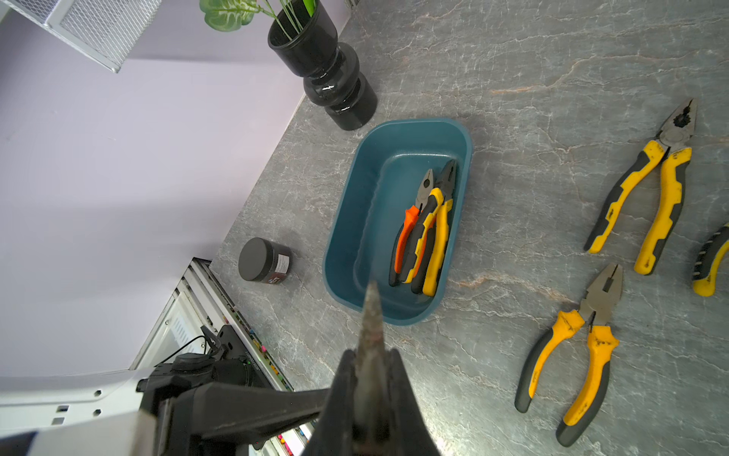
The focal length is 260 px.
Q: Grasp planning: width of the black jar at 264,260? Answer in metres. Digits only.
A: 0.085
Q: Next: the vase or the pliers at 593,314, which is closer to the camera?
A: pliers
